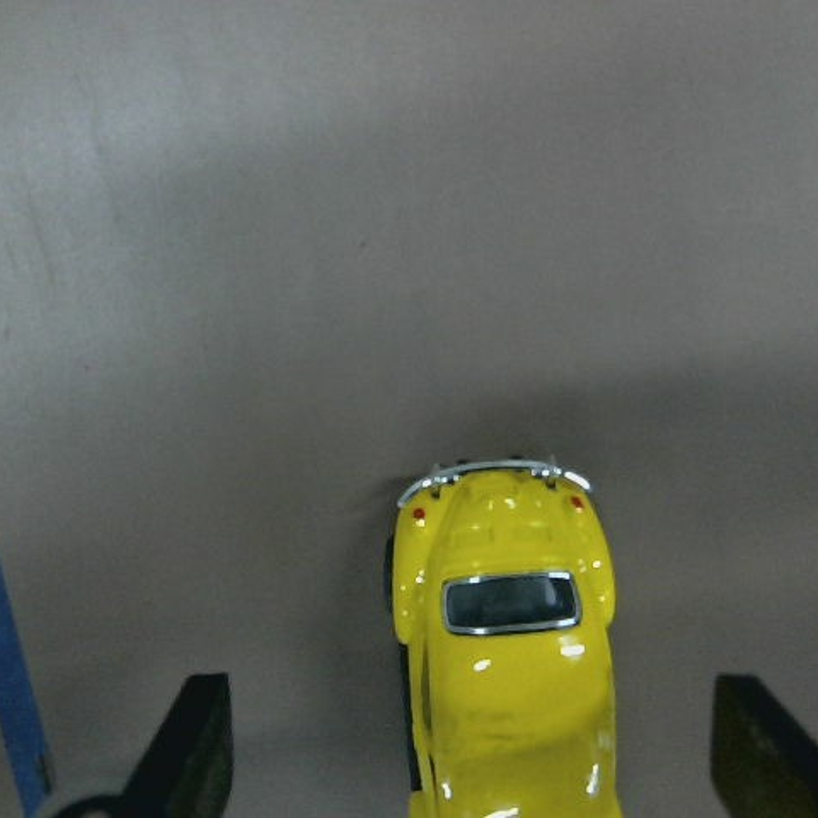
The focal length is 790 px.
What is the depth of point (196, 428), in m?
0.179
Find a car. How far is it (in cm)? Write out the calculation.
Pixel: (498, 558)
Edge pixels: (399, 641), (607, 637)
Size in pixels = sqrt((607 - 399)**2 + (641 - 637)**2) = 208 px
Real size ~ 4.1 cm
Depth = focal length * real size / size in pixels = 790 * 4.1 / 208 = 15.6 cm
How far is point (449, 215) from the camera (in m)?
0.173
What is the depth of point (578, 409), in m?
0.179
